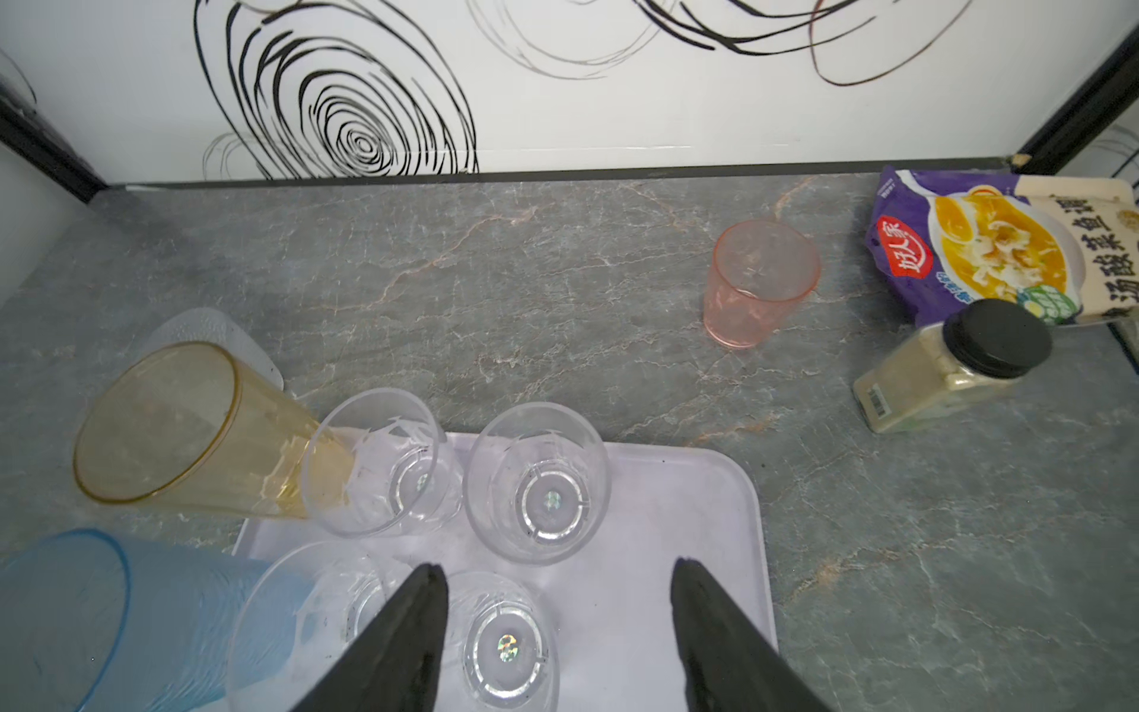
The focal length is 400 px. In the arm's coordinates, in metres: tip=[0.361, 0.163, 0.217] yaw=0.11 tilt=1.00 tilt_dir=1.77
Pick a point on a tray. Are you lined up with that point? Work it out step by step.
Tray: at (682, 505)
Going straight down, the gripper lands at: (595, 593)
Error right in the picture: about 0.066 m
Error up in the picture: about 0.052 m
Picture right, in the arm's axes = (cos(yaw), sin(yaw)) = (cos(0.11), sin(0.11)) = (0.994, 0.110)
Picture up, in the arm's axes = (-sin(yaw), cos(yaw)) = (-0.110, 0.994)
Move = error right * picture right + error up * picture up = 0.066 * (0.994, 0.110) + 0.052 * (-0.110, 0.994) = (0.060, 0.059) m
Target = tip + move = (0.361, 0.163) + (0.060, 0.059) = (0.421, 0.222) m
Distance to move = sqrt(0.060^2 + 0.059^2) = 0.084 m
Lined up (within 0.02 m)? 0.084 >= 0.02, so no
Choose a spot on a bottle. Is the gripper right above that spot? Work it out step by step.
Bottle: at (967, 357)
Going straight down, the gripper lands at: (595, 593)
Error right in the picture: about 0.219 m
Error up in the picture: about 0.105 m
Picture right, in the arm's axes = (cos(yaw), sin(yaw)) = (cos(0.11), sin(0.11)) = (0.994, 0.110)
Picture up, in the arm's axes = (-sin(yaw), cos(yaw)) = (-0.110, 0.994)
Move = error right * picture right + error up * picture up = 0.219 * (0.994, 0.110) + 0.105 * (-0.110, 0.994) = (0.206, 0.128) m
Target = tip + move = (0.361, 0.163) + (0.206, 0.128) = (0.567, 0.291) m
Distance to move = sqrt(0.206^2 + 0.128^2) = 0.243 m
Lined up (within 0.02 m)? 0.243 >= 0.02, so no
